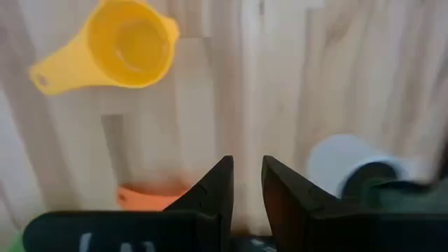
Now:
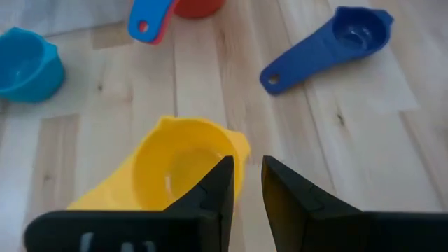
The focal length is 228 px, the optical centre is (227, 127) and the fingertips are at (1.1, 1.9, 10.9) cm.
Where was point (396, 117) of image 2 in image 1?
[304, 13]
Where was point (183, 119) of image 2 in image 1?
[122, 0]
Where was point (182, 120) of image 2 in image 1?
[122, 0]
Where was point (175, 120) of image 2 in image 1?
[116, 0]
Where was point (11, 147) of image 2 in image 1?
out of view
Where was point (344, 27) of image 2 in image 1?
out of view
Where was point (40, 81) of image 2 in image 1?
out of view
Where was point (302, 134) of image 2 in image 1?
[227, 12]
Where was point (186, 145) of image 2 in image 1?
[128, 19]
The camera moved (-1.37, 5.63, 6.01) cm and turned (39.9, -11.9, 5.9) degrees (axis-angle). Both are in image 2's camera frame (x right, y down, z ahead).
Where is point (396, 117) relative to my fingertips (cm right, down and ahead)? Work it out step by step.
Same point in image 1: (304, 13)
Lens distortion: small
Without the rotation = (304, 13) rotated by (-39.9, 11.9, -5.9) degrees = (348, 169)
Parallax in y = 169 - 117 = 52 px
Pixels from centre = 169 - 127 = 42 px
Depth = (focal length * move down - pixels from centre * move ahead) / parallax = (228 * 5.63 - 42 * 6.01) / 52 = (1283.64 - 252.42) / 52 = 1031.22 / 52 = 19.8 cm
Right of the camera: about 14.9 cm
Down from the camera: about -0.9 cm
Offset = (right, down, depth) - fingertips = (14.9, -0.9, 19.8) - (1.1, 1.9, 10.9) = (13.8, -2.8, 8.9) cm
Between the fingers? no
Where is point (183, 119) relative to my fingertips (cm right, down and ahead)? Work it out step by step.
Same point in image 1: (122, 0)
Lens distortion: small
Without the rotation = (122, 0) rotated by (-39.9, 11.9, -5.9) degrees = (181, 180)
Parallax in y = 180 - 119 = 61 px
Pixels from centre = 180 - 127 = 53 px
Depth = (focal length * move down - pixels from centre * move ahead) / parallax = (228 * 5.63 - 53 * 6.01) / 61 = (1283.64 - 318.53) / 61 = 965.11 / 61 = 15.8 cm
Right of the camera = (x - centre x) * depth / focal length = (183 - 227) * 15.8 / 228 = -3.0 cm
Down from the camera = (y - centre y) * depth / focal length = (119 - 127) * 15.8 / 228 = -0.6 cm
Offset = (right, down, depth) - fingertips = (-3.0, -0.6, 15.8) - (1.1, 1.9, 10.9) = (-4.1, -2.5, 4.9) cm
Between the fingers? no
